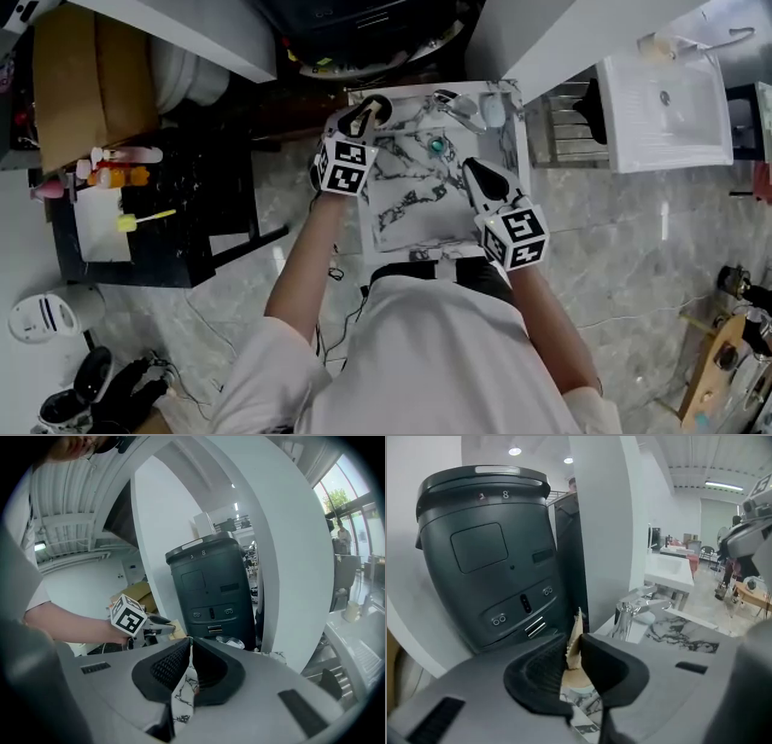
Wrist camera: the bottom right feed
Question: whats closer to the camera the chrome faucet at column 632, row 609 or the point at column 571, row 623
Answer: The nearer one is the chrome faucet at column 632, row 609.

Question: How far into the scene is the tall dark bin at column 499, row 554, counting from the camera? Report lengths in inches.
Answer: 11.3 in.

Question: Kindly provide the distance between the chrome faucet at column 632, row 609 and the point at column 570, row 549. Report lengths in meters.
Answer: Around 0.662 m.

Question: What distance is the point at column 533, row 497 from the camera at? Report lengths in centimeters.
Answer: The point at column 533, row 497 sits about 32.4 cm away.

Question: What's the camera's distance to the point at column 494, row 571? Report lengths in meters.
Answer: Depth: 0.291 m.

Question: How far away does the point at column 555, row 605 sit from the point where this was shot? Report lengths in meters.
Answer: Estimated at 0.542 m.

